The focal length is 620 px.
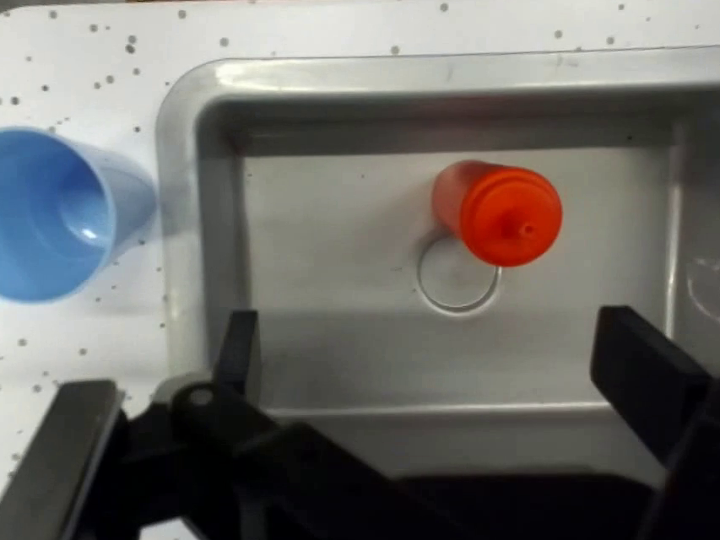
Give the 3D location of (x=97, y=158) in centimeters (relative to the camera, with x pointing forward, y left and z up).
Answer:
(17.5, 7.6, 3.2)

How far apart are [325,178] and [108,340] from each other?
0.394 feet

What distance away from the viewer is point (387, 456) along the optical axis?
0.280 m

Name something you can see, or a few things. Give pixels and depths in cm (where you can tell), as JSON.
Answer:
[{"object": "bottle", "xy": [511, 217]}, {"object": "blue cup", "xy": [24, 214], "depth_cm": 20.4}]

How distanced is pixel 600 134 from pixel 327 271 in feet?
0.463

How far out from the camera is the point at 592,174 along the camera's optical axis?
0.295 metres

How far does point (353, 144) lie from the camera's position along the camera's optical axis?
0.288 metres

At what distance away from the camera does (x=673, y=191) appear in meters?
0.295

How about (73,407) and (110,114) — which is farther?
(110,114)

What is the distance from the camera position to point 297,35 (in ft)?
0.724

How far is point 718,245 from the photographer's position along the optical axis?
0.271m

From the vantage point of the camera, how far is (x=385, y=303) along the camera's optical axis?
0.301 meters

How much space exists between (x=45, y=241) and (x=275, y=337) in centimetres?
12.3

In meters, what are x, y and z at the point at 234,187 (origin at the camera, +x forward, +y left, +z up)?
(0.285, 0.059, 0.038)

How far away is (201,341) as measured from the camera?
239mm

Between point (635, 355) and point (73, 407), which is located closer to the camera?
point (73, 407)

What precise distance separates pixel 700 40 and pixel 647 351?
0.147 metres

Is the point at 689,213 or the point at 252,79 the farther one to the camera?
the point at 689,213
